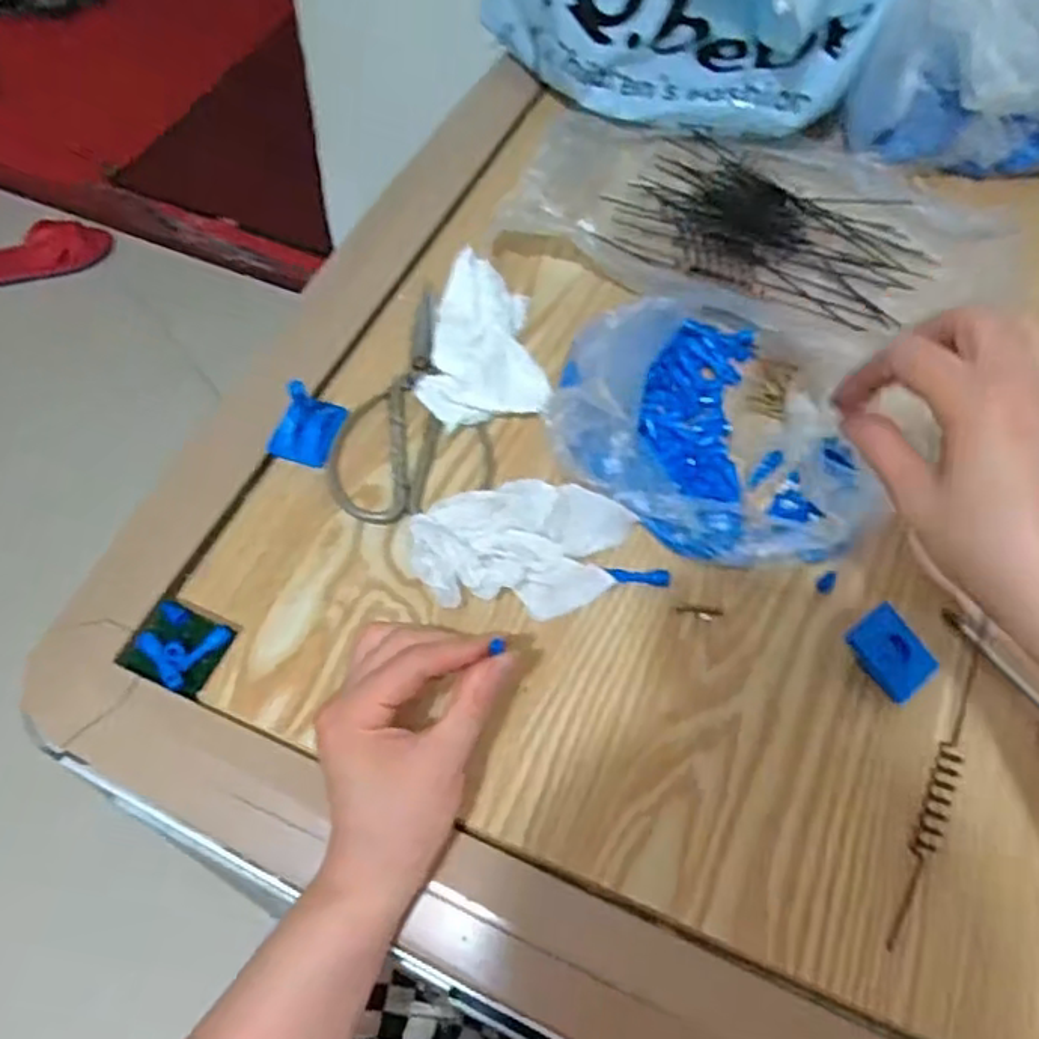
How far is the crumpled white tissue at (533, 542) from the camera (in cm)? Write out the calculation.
Edges: (403, 550), (615, 582)
True span ~ 11.5 cm
Apparent span = sqrt((615 - 403)**2 + (582 - 550)**2) = 214 px
Focal length ~ 870 px
Distance from the camera = focal length * true span / apparent span = 870 * 11.5 / 214 = 46.8 cm
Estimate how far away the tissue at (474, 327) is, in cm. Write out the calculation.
Edges: (468, 246), (468, 425)
True span ~ 11.1 cm
Apparent span = 425 - 246 = 179 px
Distance from the camera = focal length * true span / apparent span = 870 * 11.1 / 179 = 53.9 cm
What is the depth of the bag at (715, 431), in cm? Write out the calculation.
Edges: (579, 335), (850, 547)
True span ~ 19.8 cm
Apparent span = sqrt((850 - 579)**2 + (547 - 335)**2) = 344 px
Distance from the camera = focal length * true span / apparent span = 870 * 19.8 / 344 = 50.1 cm
